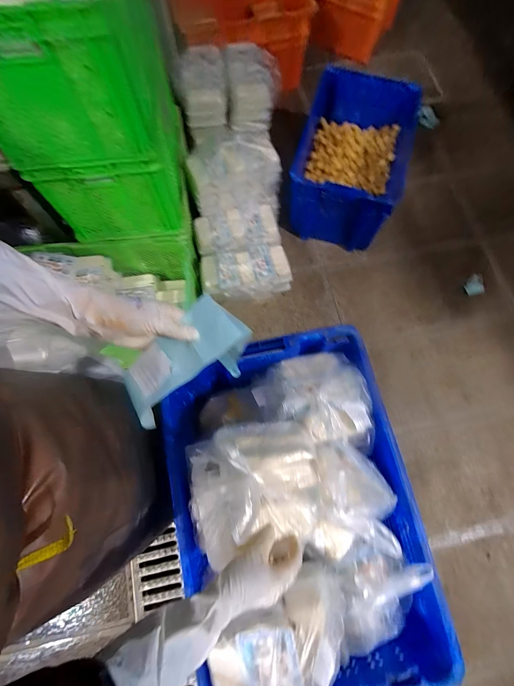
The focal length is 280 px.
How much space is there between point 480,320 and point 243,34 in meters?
1.738

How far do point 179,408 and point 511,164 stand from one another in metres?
2.172

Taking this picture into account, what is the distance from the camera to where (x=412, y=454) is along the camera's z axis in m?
1.074

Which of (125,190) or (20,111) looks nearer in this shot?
(20,111)

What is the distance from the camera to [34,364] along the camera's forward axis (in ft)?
1.407

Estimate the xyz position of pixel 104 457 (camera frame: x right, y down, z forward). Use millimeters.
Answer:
(-207, 161, 369)

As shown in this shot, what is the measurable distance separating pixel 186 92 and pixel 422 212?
45.62 inches

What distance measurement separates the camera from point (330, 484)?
44.5 cm

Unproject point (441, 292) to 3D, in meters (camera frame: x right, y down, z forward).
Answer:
(0.848, -0.209, 1.301)

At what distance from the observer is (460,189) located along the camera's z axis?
5.020 feet

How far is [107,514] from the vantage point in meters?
0.349

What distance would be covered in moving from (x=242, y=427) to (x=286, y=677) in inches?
14.33

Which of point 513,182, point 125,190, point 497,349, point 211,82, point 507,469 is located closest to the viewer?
point 125,190

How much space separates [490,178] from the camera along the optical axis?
5.474ft

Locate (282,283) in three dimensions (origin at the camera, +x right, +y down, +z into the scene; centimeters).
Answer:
(11.2, -22.6, 119.6)

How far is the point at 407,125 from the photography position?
1.298 m

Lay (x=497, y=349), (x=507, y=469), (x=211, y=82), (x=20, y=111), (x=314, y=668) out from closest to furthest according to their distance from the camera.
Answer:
(x=314, y=668) → (x=20, y=111) → (x=507, y=469) → (x=497, y=349) → (x=211, y=82)

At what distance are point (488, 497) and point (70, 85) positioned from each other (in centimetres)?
178.5

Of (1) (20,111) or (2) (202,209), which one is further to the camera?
(2) (202,209)

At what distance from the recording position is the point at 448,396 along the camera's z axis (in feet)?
3.733

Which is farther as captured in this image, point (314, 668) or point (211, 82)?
point (211, 82)

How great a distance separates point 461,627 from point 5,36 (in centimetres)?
189.1

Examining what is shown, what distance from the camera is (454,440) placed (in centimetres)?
108.4
